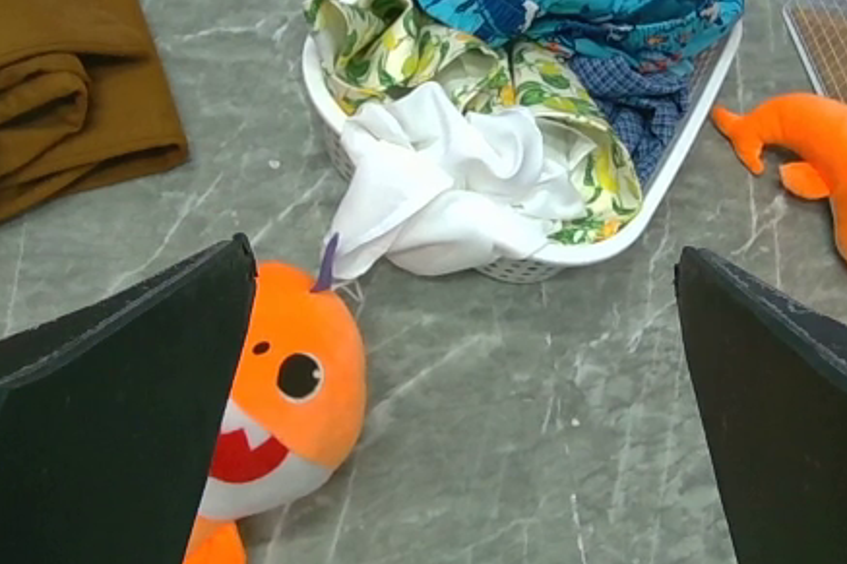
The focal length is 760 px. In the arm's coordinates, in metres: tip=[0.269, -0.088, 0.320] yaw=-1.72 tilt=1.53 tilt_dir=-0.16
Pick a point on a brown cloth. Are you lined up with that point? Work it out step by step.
Brown cloth: pixel (20, 74)
Spot straight below the gripper: (284, 553)
Gap right in the picture ≈ -0.187 m
Gap up in the picture ≈ 0.210 m
Picture right, in the arm's axes = (cos(yaw), sin(yaw)) = (cos(-1.72), sin(-1.72)) = (-0.149, -0.989)
Picture up, in the arm's axes = (-sin(yaw), cos(yaw)) = (0.989, -0.149)
Move = gap right × picture right + gap up × picture up = -0.187 × (-0.149, -0.989) + 0.210 × (0.989, -0.149) = (0.236, 0.154) m
Goal = tip + move = (0.269, -0.088) + (0.236, 0.154) = (0.505, 0.066) m
Distance to move = √(0.236² + 0.154²) = 0.282 m
Lined up (within 0.02 m)? 0.282 ≥ 0.02, so no
